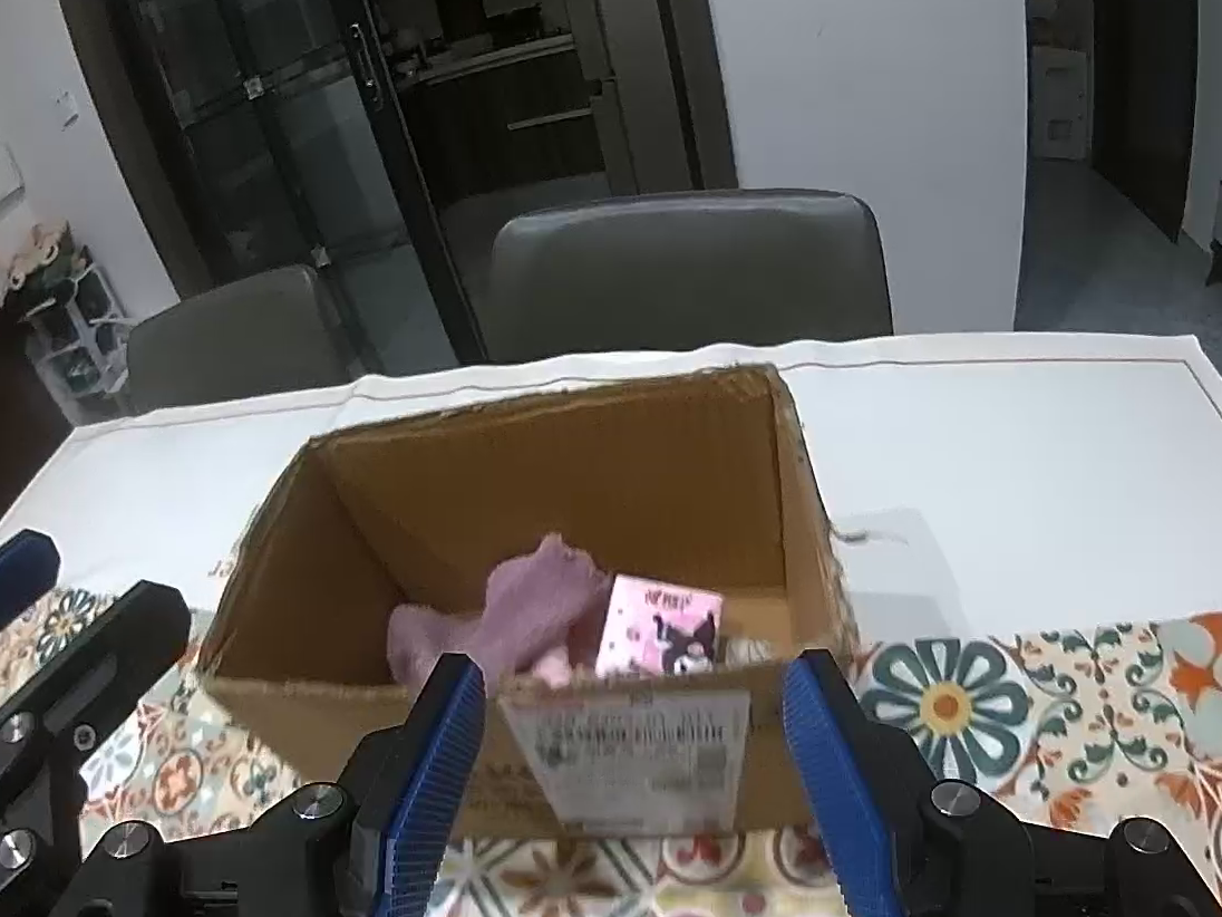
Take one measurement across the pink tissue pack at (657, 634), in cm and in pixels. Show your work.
True size: about 5.0 cm
Opposite edges: (605, 624), (717, 646)
Apparent size = sqrt((717 - 605)^2 + (646 - 624)^2) = 114 px
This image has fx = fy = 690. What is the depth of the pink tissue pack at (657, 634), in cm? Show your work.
Depth = focal length * true size / apparent size = 690 * 5.0 / 114 = 30.3 cm
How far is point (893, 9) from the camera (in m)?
0.924
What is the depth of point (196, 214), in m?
1.531
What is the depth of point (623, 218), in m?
0.577
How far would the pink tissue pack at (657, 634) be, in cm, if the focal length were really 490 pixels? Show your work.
Depth = focal length * true size / apparent size = 490 * 5.0 / 114 = 21.5 cm
